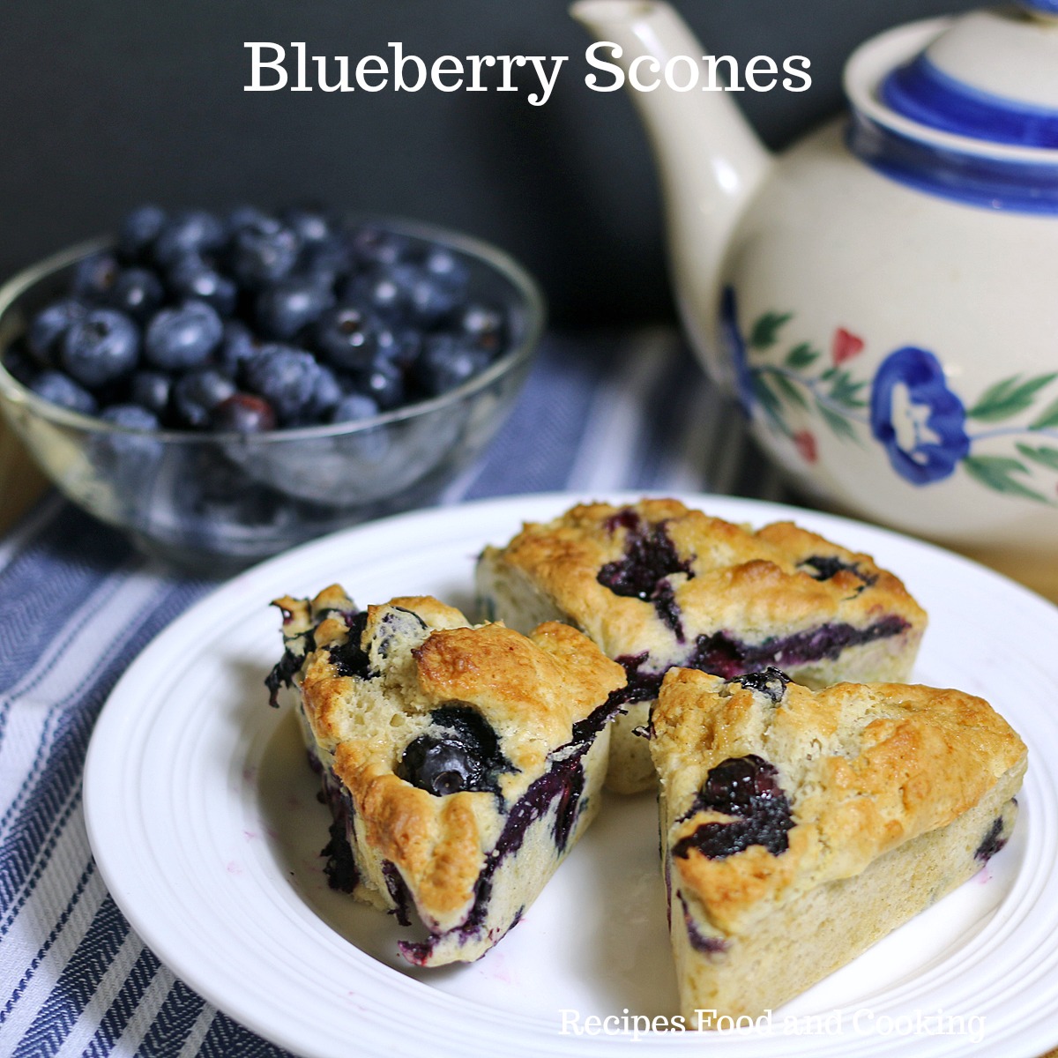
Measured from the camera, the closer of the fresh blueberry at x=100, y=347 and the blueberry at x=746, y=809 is the blueberry.
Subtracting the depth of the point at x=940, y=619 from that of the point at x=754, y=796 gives -2.4 inches.
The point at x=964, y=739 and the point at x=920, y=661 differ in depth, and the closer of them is the point at x=964, y=739.
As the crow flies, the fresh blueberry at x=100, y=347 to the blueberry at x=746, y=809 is 6.5 inches.
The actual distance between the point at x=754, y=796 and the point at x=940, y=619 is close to 3.1 inches.
